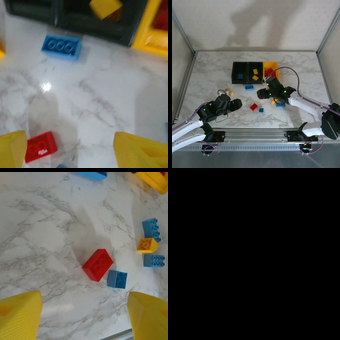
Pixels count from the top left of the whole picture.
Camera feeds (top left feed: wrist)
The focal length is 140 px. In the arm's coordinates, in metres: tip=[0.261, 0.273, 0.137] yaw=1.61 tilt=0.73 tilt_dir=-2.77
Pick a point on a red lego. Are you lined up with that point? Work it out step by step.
Red lego: at (40, 147)
Where the gripper would land if lowered vertically: (94, 128)
Error right in the image ≈ -0.080 m
Error up in the image ≈ -0.027 m
Image right, in the arm's axes = (cos(yaw), sin(yaw)) = (cos(1.61), sin(1.61)) = (-0.039, 0.999)
Image up, in the arm's axes = (-sin(yaw), cos(yaw)) = (-0.999, -0.039)
Move = error right · image right + error up · image up = -0.080 · (-0.039, 0.999) + (-0.027) · (-0.999, -0.039) = (0.030, -0.079) m
New position = tip + move = (0.261, 0.273) + (0.030, -0.079) = (0.291, 0.194) m
Distance to move = √(0.030² + (-0.079)²) = 0.085 m
Lined up (within 0.02 m)? 0.085 ≥ 0.02, so no
